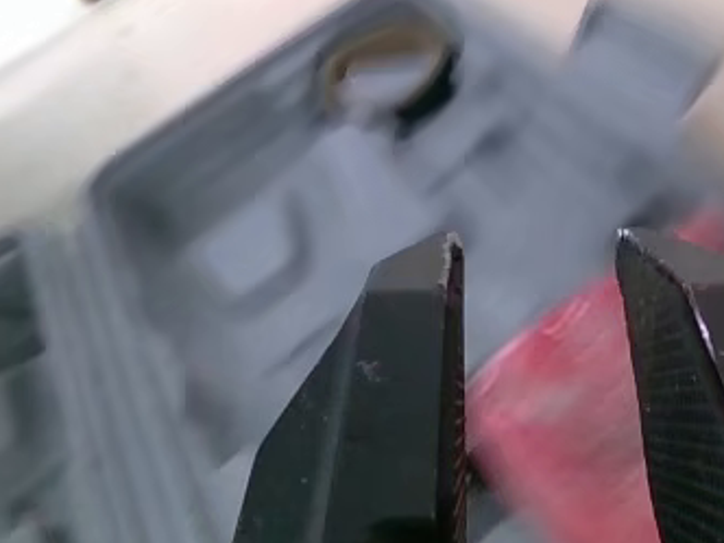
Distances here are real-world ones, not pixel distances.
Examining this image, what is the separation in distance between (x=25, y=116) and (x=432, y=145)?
0.20 meters

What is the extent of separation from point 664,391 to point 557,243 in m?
0.11

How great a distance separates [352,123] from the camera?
0.23m

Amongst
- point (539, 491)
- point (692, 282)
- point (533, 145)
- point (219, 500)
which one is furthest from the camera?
point (533, 145)

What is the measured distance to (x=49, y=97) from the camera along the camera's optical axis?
34.9cm

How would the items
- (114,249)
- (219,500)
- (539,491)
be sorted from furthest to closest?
(114,249)
(219,500)
(539,491)

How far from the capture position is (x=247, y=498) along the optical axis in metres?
0.07

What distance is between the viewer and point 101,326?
213 mm

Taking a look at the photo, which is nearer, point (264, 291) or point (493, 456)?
point (493, 456)

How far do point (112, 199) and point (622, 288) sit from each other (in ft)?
0.62

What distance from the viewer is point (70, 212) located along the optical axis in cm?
28.5

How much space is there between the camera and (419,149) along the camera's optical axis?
220 millimetres

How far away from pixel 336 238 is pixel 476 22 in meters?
0.07

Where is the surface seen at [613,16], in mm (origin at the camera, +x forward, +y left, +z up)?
(189, -58, 59)

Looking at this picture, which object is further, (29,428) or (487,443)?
(29,428)

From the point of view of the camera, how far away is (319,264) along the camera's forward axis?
214 mm

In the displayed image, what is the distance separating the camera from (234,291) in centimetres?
22.1

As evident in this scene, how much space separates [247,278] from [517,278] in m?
0.07

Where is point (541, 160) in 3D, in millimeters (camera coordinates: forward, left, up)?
(200, -43, 27)

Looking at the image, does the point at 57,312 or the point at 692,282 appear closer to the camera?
the point at 692,282

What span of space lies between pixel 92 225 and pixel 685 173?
6.24 inches

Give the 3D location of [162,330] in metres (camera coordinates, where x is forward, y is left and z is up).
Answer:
(0.214, 0.047, -0.014)

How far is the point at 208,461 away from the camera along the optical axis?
0.593 ft
